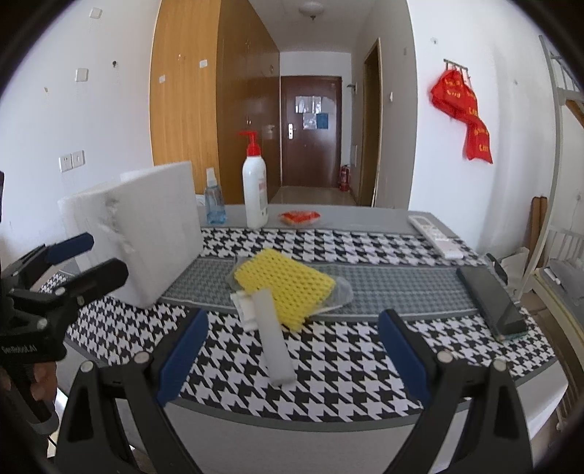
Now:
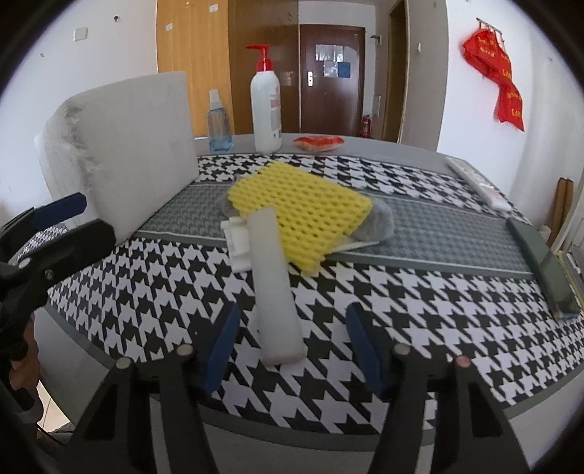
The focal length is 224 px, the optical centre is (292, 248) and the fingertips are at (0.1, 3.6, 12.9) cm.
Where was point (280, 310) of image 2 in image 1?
[278, 354]
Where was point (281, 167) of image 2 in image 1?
[272, 253]
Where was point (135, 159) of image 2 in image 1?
[158, 241]
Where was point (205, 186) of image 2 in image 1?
[210, 260]
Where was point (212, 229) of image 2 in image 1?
[224, 299]
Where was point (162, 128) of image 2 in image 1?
[175, 213]
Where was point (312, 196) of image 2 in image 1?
[295, 278]
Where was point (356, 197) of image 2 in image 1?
[324, 278]
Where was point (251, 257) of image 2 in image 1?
[257, 322]
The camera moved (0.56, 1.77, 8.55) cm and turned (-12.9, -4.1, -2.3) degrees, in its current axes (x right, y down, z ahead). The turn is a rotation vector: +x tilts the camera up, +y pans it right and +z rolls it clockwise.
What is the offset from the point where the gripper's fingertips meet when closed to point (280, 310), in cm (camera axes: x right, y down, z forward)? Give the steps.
In image 1: (278, 354)
Lens distortion: too large to triangulate
Depth by eye: about 12.0 cm
Right of the camera = (x - centre x) * depth / focal length = (280 - 292) * 12.0 / 224 = -0.6 cm
Down from the camera = (y - centre y) * depth / focal length = (310 - 248) * 12.0 / 224 = 3.3 cm
Offset = (right, down, depth) - fingertips = (-0.6, 3.3, 12.0) - (0.1, 3.6, 12.9) = (-0.7, -0.3, -0.9) cm
Is that point where the fingertips would close? yes
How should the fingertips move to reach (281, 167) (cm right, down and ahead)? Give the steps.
In image 1: (272, 253)
Lens distortion: too large to triangulate
Depth by eye: about 19.9 cm
Right of the camera: about -1.0 cm
Down from the camera: about -7.5 cm
Offset = (right, down, depth) - fingertips = (-1.0, -7.5, 19.9) - (0.1, 3.6, 12.9) = (-1.1, -11.1, 7.0) cm
Is that point where the fingertips would close? no
